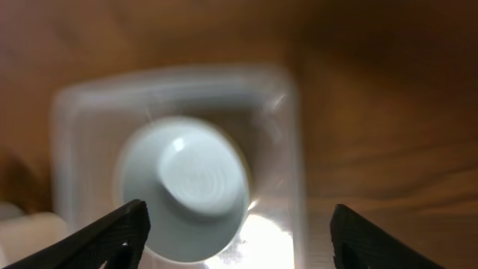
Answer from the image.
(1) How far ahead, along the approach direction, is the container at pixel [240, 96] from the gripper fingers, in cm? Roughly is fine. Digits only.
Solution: 19
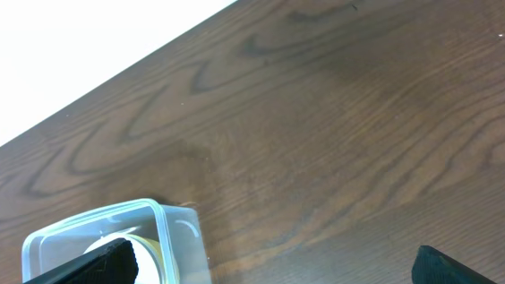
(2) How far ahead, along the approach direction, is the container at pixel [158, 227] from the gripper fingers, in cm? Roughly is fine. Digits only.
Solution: 16
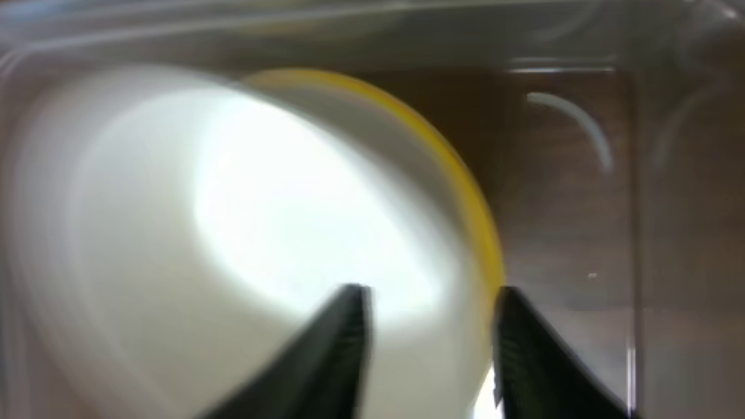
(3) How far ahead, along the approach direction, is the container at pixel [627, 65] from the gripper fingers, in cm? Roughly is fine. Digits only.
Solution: 9
